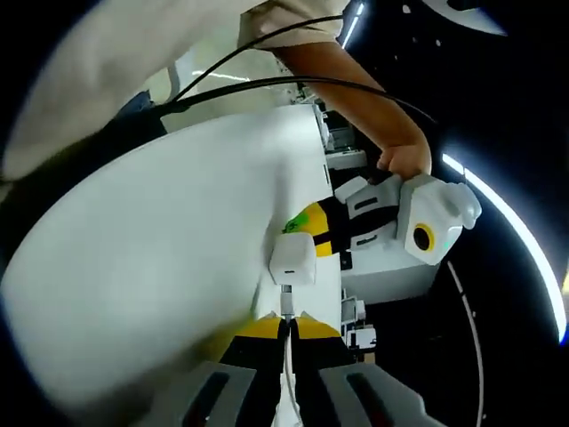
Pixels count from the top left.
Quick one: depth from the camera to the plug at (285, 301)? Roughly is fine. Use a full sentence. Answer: The camera's distance to the plug at (285, 301) comes out to 12 centimetres.
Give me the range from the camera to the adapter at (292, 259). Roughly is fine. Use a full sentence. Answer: In camera coordinates, the adapter at (292, 259) has a depth of 15 centimetres.
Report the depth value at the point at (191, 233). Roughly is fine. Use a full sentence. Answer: Along the camera's viewing axis, the point at (191, 233) is 8 centimetres out.
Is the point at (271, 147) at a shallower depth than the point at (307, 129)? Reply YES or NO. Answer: YES
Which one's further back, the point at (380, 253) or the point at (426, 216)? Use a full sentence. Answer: Comparing the point at (426, 216) and the point at (380, 253), the more distant object is the point at (380, 253).
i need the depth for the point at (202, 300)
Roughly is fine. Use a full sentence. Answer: The picture puts the point at (202, 300) at a depth of 8 centimetres.
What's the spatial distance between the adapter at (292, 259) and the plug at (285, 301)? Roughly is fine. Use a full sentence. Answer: As the crow flies, the adapter at (292, 259) to the plug at (285, 301) is 4 centimetres.
